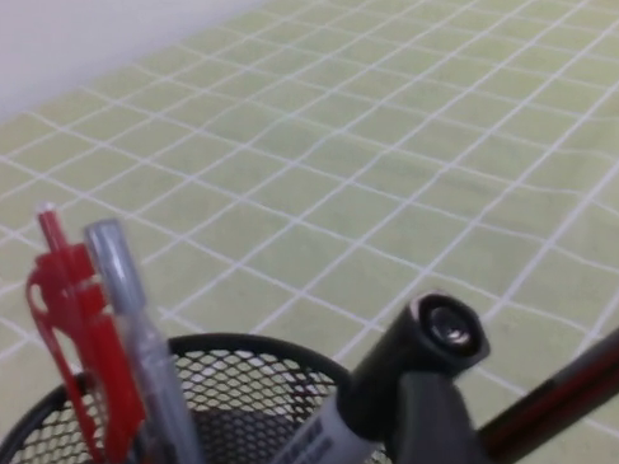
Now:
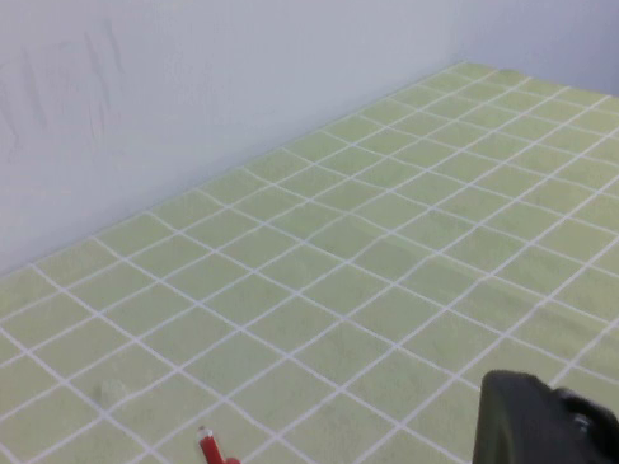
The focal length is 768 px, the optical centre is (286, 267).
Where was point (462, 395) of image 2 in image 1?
[364, 260]
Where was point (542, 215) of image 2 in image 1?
[444, 90]
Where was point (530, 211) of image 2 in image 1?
[433, 87]
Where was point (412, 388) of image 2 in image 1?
[312, 257]
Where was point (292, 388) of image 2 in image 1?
[187, 267]
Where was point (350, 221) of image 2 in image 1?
[247, 108]
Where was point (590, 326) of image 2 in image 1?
[493, 186]
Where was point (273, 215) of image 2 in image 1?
[166, 107]
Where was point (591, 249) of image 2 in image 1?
[494, 118]
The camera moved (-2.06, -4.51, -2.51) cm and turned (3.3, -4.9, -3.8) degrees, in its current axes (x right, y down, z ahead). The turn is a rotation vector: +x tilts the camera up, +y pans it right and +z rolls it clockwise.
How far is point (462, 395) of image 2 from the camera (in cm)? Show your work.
Same point in image 1: (364, 260)
Lens distortion: small
Corrected for the turn = (364, 260) rotated by (-3.3, 4.9, 3.8) degrees = (430, 312)
Shift in y = 312 - 395 = -83 px
Pixels from centre = 312 - 267 = 45 px
Depth = (focal length * move down - pixels from centre * move ahead) / shift = (768 * (-4.51) - 45 * (-2.51)) / (-83) = (-3463.68 - (-112.95)) / (-83) = -3350.73 / (-83) = 40.4 cm
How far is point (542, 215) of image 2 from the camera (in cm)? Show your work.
Same point in image 1: (444, 90)
Lens distortion: small
Corrected for the turn = (444, 90) rotated by (-3.3, 4.9, 3.8) degrees = (522, 146)
Shift in y = 146 - 215 = -69 px
Pixels from centre = 146 - 267 = -121 px
Depth = (focal length * move down - pixels from centre * move ahead) / shift = (768 * (-4.51) - (-121) * (-2.51)) / (-69) = (-3463.68 - 303.71) / (-69) = -3767.39 / (-69) = 54.6 cm
